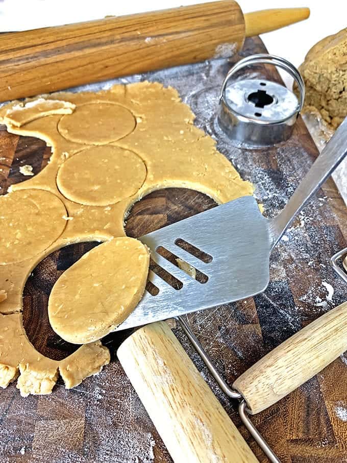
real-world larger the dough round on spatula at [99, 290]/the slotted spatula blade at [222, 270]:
the slotted spatula blade
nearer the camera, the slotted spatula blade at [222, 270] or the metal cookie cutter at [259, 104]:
the slotted spatula blade
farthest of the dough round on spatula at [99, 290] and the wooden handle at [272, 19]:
the wooden handle
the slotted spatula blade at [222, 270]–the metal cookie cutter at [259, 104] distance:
0.194 metres
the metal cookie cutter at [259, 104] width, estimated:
0.067 metres
